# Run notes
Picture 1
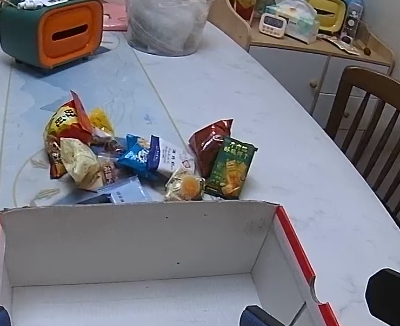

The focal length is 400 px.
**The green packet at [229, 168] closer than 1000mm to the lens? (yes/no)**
Yes

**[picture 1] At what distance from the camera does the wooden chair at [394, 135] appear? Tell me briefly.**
Roughly 1198mm.

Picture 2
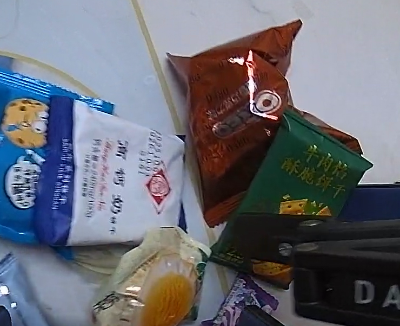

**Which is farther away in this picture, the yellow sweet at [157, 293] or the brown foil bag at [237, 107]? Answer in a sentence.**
My answer is the brown foil bag.

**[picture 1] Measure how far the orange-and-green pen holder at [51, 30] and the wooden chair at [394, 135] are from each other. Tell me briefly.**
Close to 1035mm.

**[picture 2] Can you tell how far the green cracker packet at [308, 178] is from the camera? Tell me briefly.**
Roughly 182mm.

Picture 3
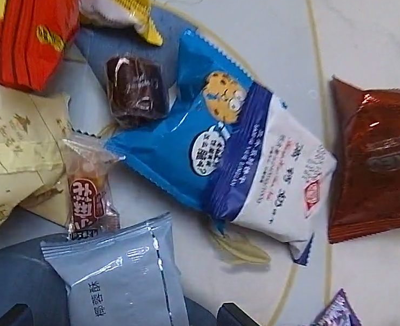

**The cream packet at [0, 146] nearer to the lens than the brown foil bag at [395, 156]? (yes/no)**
Yes

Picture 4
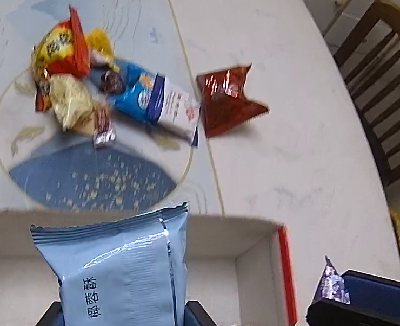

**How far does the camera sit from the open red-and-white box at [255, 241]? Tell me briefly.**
About 415mm.

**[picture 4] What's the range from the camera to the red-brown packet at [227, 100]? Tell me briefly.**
519mm.

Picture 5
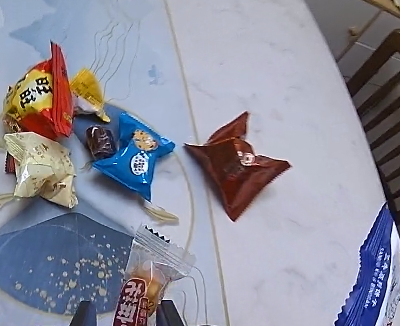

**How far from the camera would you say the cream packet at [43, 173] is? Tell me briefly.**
Roughly 339mm from the viewpoint.

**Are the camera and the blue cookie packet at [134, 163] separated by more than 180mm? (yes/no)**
Yes

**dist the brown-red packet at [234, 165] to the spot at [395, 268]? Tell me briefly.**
283mm

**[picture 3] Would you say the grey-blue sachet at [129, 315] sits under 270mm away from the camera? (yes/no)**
Yes

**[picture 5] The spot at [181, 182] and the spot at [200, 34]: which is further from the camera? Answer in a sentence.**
The spot at [200, 34] is the farther one.

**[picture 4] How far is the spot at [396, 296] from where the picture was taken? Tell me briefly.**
183mm.

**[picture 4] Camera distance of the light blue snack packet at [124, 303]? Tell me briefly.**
Somewhere near 140mm.

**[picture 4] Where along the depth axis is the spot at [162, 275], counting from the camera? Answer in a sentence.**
The depth is 144mm.

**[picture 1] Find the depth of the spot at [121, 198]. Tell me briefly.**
Estimated at 501mm.

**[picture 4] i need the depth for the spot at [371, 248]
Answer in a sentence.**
It's about 554mm away.

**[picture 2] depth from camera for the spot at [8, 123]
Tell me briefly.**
Around 163mm.

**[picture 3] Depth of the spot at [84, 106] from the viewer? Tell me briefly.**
About 208mm.

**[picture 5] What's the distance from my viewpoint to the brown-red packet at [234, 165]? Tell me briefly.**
Looks like 432mm.

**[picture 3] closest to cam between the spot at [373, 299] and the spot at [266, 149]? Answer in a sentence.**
It's the spot at [266, 149].

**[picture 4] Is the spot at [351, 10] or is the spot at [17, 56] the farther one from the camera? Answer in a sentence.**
I think the spot at [351, 10].

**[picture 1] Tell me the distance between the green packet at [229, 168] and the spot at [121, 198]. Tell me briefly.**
Around 159mm.

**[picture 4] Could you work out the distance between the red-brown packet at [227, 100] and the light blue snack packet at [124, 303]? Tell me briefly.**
Looks like 407mm.

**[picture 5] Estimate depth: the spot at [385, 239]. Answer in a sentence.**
It's about 156mm away.

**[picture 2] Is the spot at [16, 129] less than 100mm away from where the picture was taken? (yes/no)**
No

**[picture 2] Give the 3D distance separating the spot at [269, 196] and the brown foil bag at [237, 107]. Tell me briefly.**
Somewhere around 43mm.

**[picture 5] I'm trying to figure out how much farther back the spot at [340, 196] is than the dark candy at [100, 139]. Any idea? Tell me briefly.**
Approximately 146mm.

